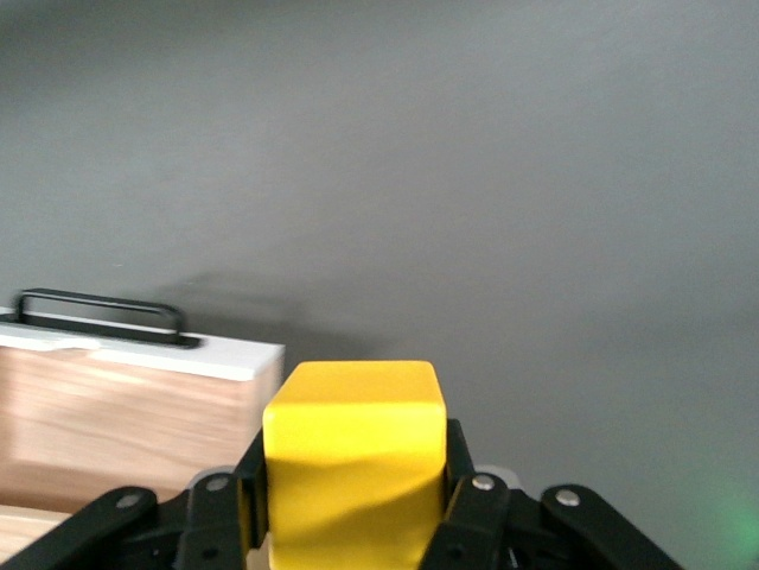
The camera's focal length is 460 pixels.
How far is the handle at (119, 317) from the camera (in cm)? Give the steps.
True size ≈ 16.8 cm
Edges: (14, 303), (186, 327)
Apparent size = √((186 - 14)² + (327 - 303)²) = 174 px
Distance from the camera = focal length × true size / apparent size = 460 × 16.8 / 174 = 44.4 cm
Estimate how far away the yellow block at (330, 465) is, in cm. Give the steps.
True size ≈ 4.7 cm
Edges: (267, 465), (444, 465)
Apparent size = 444 - 267 = 177 px
Distance from the camera = focal length × true size / apparent size = 460 × 4.7 / 177 = 12.2 cm
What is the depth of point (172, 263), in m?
0.553
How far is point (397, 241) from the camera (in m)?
0.526
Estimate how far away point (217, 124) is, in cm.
51.7
